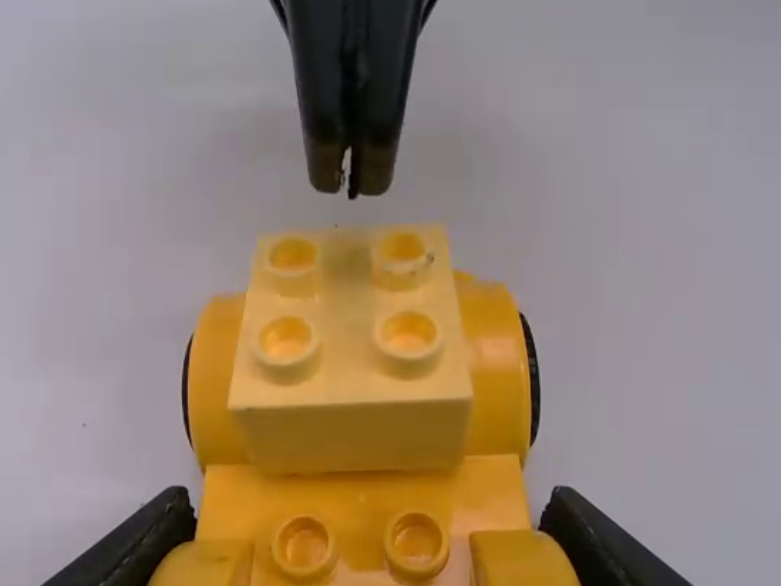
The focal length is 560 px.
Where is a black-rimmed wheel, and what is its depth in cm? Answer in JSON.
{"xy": [528, 377], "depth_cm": 8.8}
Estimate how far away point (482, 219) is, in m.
0.152
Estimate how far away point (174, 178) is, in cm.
17.0
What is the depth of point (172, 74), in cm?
21.0
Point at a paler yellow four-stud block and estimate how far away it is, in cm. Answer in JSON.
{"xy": [353, 438], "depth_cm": 7.8}
